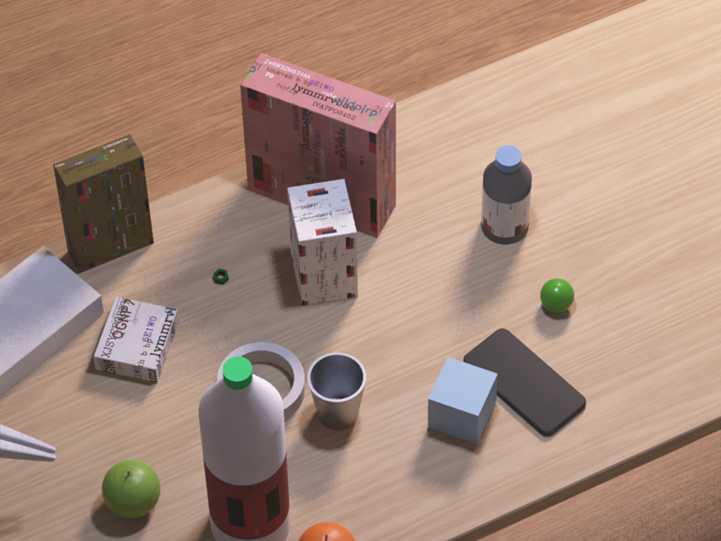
The depth of the block @ (x=462, y=400) is 3.1 m.
The camera sees the box @ (x=323, y=241) at a depth of 3.1 m.
Measured from the camera, the bottle @ (x=506, y=197) is 3.2 m away.
